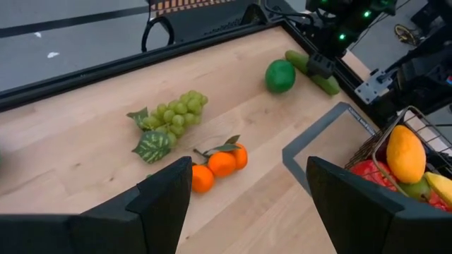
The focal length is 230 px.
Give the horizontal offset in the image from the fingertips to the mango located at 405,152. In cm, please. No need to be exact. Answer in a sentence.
Centering the tool tip on the mango located at 405,152 calls for a sideways translation of 30 centimetres to the right.
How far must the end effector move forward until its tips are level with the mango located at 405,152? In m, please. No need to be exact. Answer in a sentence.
Ignoring sideways offset, the mango located at 405,152 is ahead of the fingertips along the tool axis by 0.27 metres.
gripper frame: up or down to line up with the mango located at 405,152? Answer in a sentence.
In gripper coordinates, the vertical direction toward the mango located at 405,152 is down.
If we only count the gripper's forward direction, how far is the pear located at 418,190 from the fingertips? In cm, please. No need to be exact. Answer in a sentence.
The forward offset of the pear located at 418,190 from the gripper's fingertips along the gripper's pointing direction is 24 centimetres.
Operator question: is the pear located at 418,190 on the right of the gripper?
Yes
